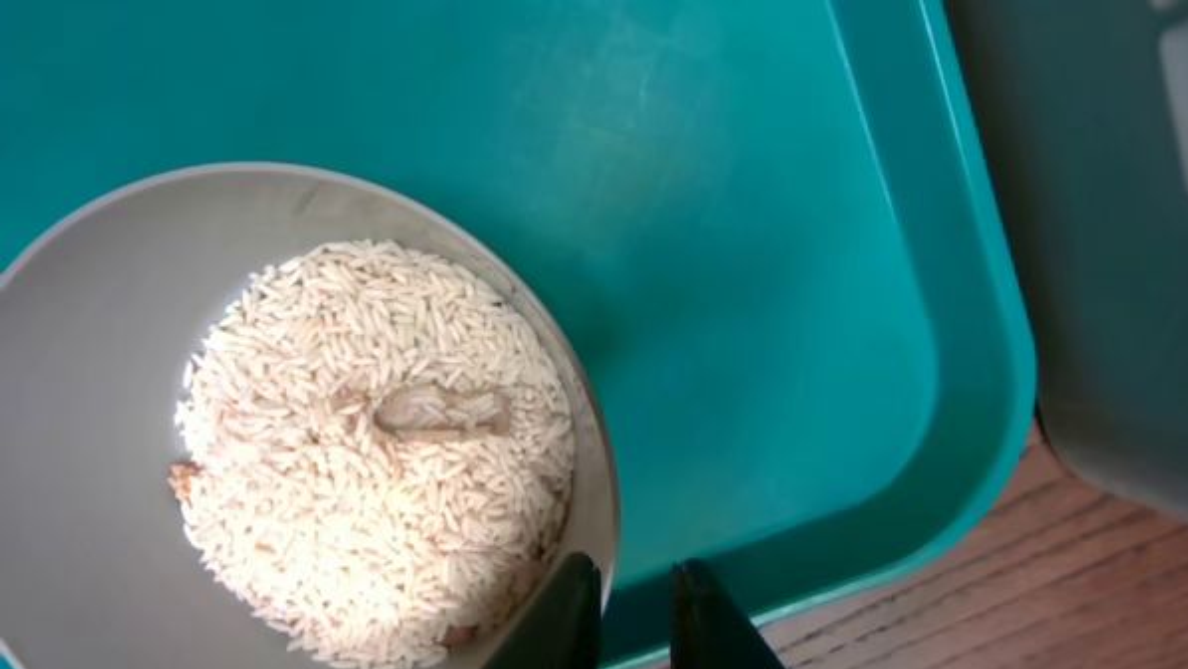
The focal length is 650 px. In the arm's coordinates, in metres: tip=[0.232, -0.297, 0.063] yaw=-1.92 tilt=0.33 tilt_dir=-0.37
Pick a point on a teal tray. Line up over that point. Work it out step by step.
Teal tray: pixel (705, 156)
Where the gripper would land: (633, 461)
Gap right in the image ≈ 0.017 m
Gap up in the image ≈ 0.074 m
Image right, in the arm's axes = (cos(yaw), sin(yaw)) = (cos(-1.92), sin(-1.92)) = (-0.342, -0.940)
Image up, in the arm's axes = (-sin(yaw), cos(yaw)) = (0.940, -0.342)
Move = gap right × image right + gap up × image up = 0.017 × (-0.342, -0.940) + 0.074 × (0.940, -0.342) = (0.064, -0.041) m
Target = tip + move = (0.232, -0.297) + (0.064, -0.041) = (0.296, -0.338) m
Distance to move = √(0.064² + (-0.041)²) = 0.076 m
Lined up before the move (within 0.02 m)? 0.076 ≥ 0.02, so no
